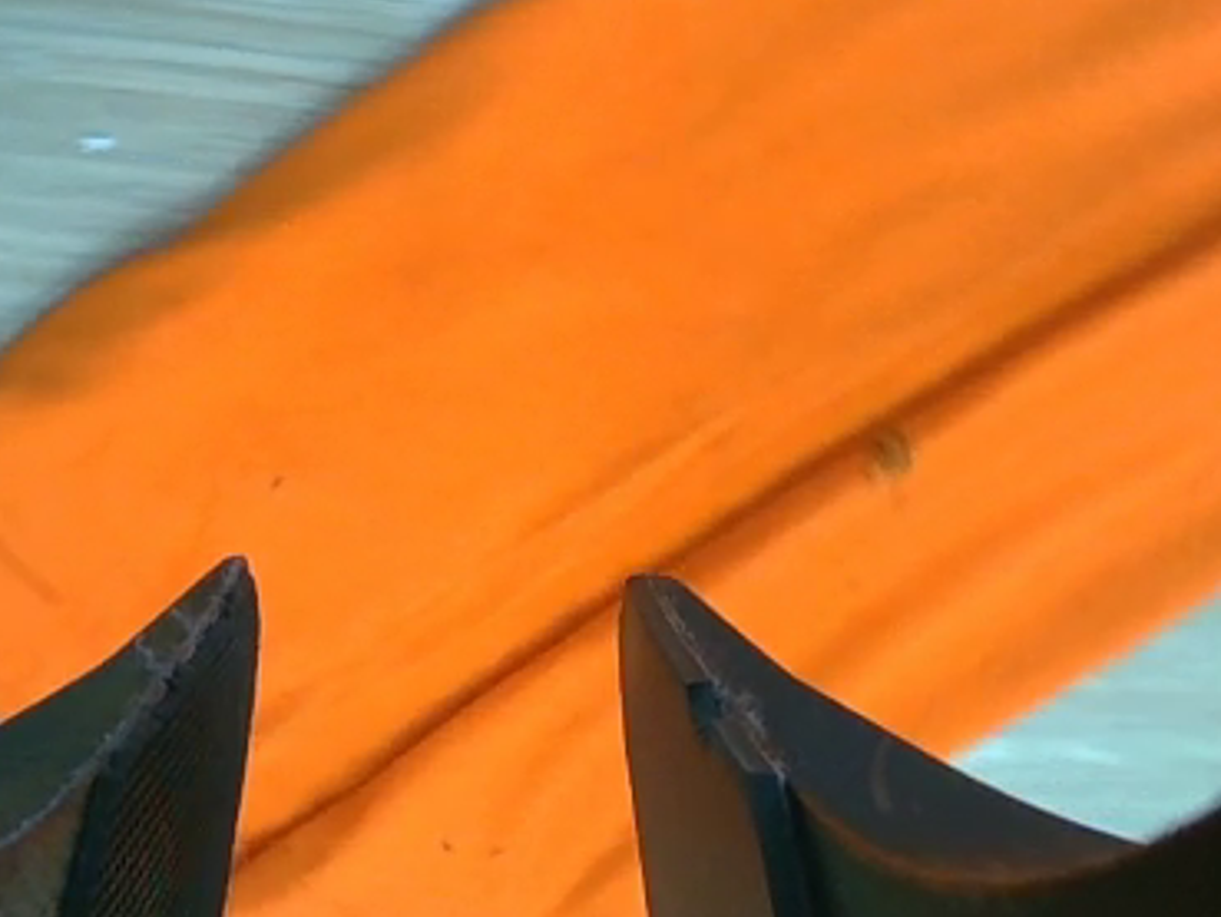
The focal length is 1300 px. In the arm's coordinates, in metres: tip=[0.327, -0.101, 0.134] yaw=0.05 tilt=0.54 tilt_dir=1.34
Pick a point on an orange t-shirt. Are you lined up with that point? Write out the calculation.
Orange t-shirt: at (805, 256)
Spot straight below the gripper: (354, 311)
Gap right in the image ≈ 0.094 m
Gap up in the image ≈ 0.008 m
Image right, in the arm's axes = (cos(yaw), sin(yaw)) = (cos(0.05), sin(0.05)) = (0.999, 0.050)
Image up, in the arm's axes = (-sin(yaw), cos(yaw)) = (-0.050, 0.999)
Move = gap right × image right + gap up × image up = 0.094 × (0.999, 0.050) + 0.008 × (-0.050, 0.999) = (0.094, 0.013) m
Goal = tip + move = (0.327, -0.101) + (0.094, 0.013) = (0.421, -0.088) m
Distance to move = √(0.094² + 0.013²) = 0.095 m
Lined up (within 0.02 m)? 0.095 ≥ 0.02, so no
